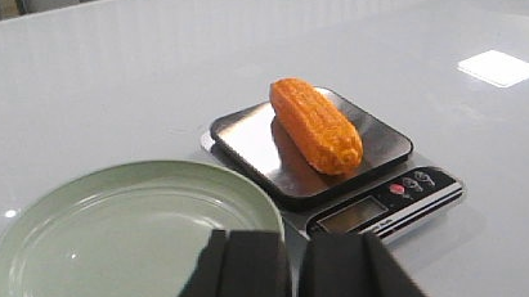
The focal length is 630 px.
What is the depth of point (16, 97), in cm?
68.1
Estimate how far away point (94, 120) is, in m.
0.641
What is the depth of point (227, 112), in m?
0.656
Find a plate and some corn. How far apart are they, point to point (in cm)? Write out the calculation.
Plate: pixel (94, 261), depth ≈ 45.5 cm
Corn: pixel (328, 142), depth ≈ 47.8 cm
Offset in the image plane ≈ 19.0 cm
Depth offset = 47.8 - 45.5 = 2.3 cm
Straight-line distance = √(offset in the image plane² + depth offset²) = √(19.0² + 2.3²) = 19.1 cm
